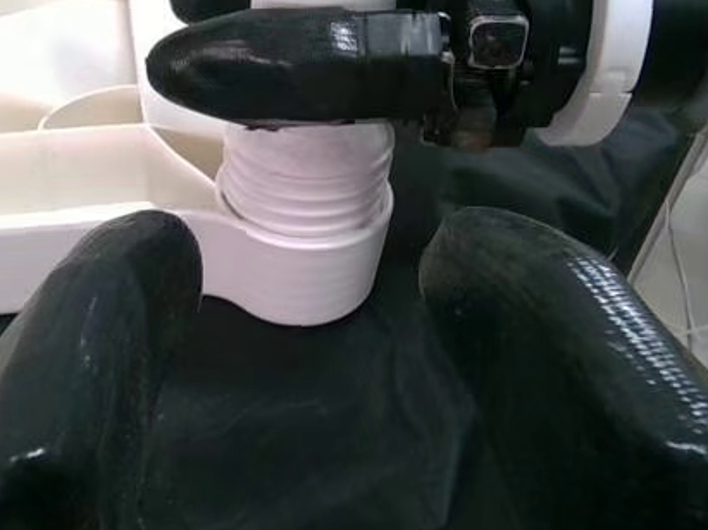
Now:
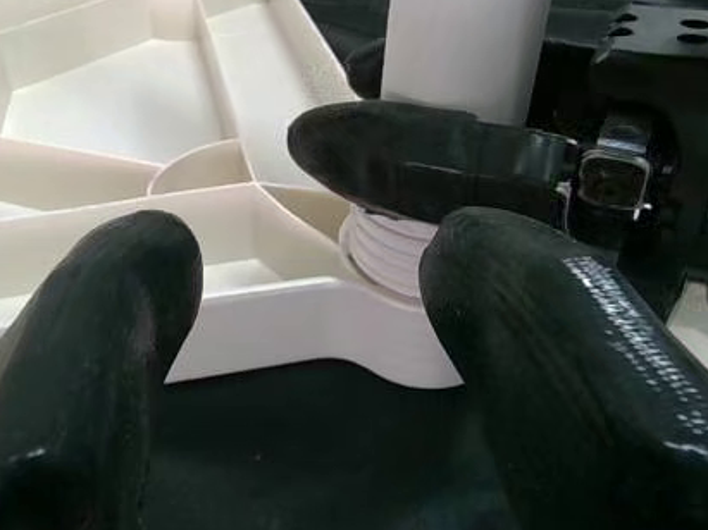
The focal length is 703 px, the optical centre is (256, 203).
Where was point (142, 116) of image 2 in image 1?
[53, 63]
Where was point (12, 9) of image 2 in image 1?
out of view
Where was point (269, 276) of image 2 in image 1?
hidden
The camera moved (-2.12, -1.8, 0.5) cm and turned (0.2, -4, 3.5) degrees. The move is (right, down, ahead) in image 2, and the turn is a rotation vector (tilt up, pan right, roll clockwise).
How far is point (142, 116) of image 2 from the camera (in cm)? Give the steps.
Match in image 1: (53, 63)
Lens distortion: small
Without the rotation = (53, 63) rotated by (-0.2, 4, -3.5) degrees = (97, 79)
Parallax in x = 97 − 142 = -45 px
Pixels from centre = 97 − 256 = -159 px
Depth = (focal length × move right − pixels from centre × move ahead) / parallax = (703 × (-2.12) − (-159) × 0.5) / (-45) = (-1490.36 − (-79.5)) / (-45) = -1410.86 / (-45) = 31.4 cm
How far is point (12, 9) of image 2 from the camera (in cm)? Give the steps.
Match in image 1: out of view, so can't triangulate
Depth ≈ 38.2 cm
